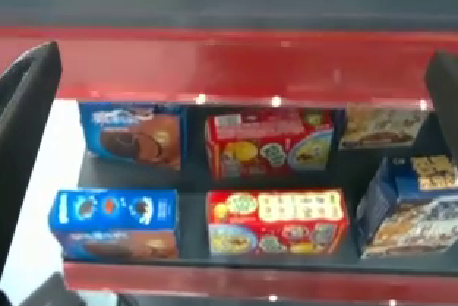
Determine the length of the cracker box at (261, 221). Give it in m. 0.146 m
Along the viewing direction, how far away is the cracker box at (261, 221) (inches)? 20.2 in
